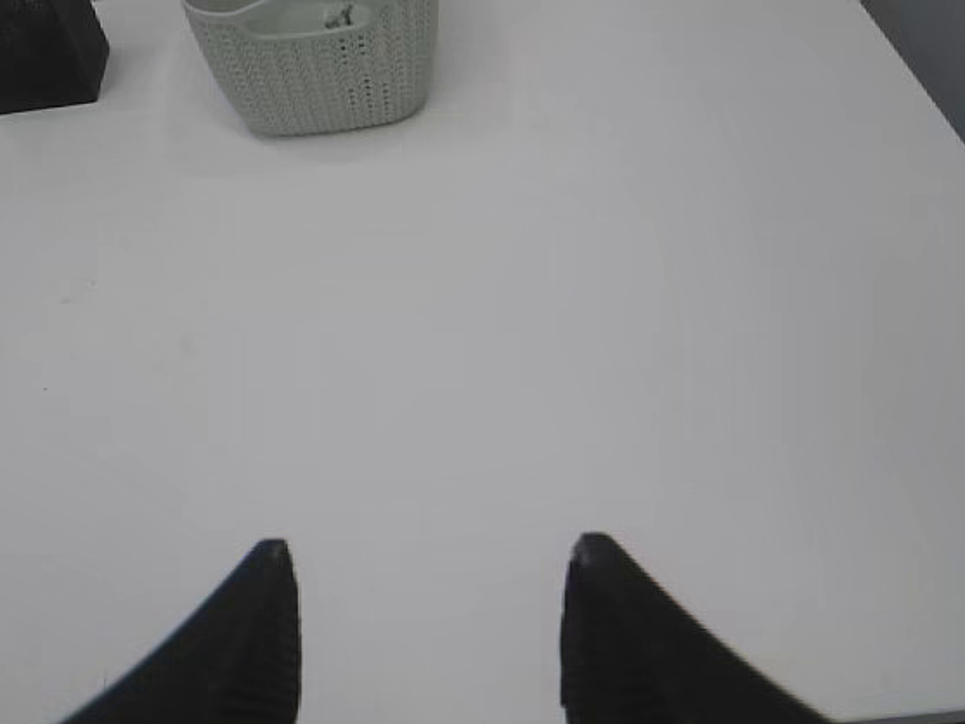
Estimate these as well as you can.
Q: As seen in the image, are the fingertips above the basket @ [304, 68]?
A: No.
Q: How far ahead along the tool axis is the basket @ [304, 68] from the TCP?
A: 0.434 m.
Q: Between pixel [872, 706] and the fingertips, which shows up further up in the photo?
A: The fingertips.
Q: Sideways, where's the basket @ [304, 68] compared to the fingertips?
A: 0.063 m left.
